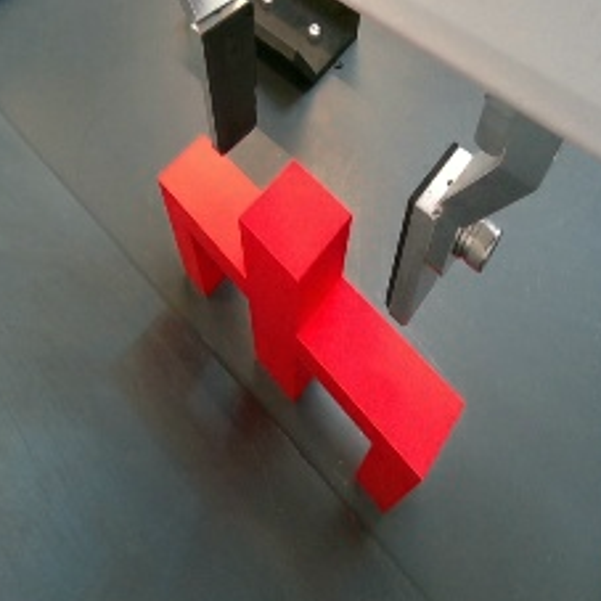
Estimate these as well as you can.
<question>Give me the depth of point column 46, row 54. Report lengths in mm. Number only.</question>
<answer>329</answer>
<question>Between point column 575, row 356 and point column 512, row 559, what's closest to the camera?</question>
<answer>point column 512, row 559</answer>
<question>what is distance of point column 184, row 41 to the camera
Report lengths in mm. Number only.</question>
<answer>338</answer>
